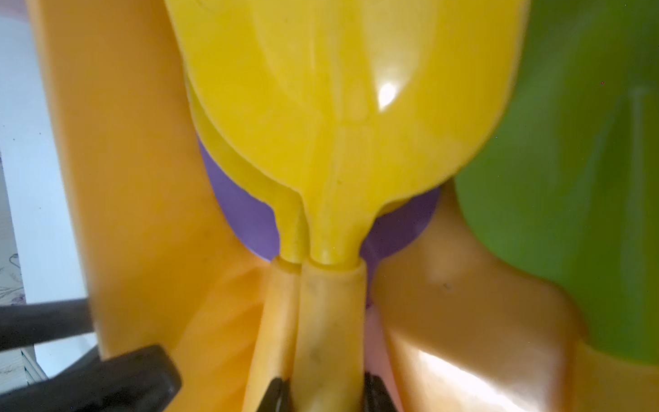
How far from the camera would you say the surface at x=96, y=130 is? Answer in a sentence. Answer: I'd say 7.2 centimeters.
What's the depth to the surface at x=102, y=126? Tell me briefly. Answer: About 7.3 centimeters.
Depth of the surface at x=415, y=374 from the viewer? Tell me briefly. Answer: Roughly 10.3 centimeters.
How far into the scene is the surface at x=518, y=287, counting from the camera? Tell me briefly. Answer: Maybe 8.4 centimeters.
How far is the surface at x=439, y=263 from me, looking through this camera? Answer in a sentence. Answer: I'd estimate 9.3 centimeters.
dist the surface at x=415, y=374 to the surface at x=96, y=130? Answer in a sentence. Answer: It comes to 11.5 centimeters.
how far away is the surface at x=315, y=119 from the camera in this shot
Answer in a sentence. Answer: It's about 6.6 centimeters away.
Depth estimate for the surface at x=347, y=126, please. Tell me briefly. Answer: Around 6.4 centimeters.
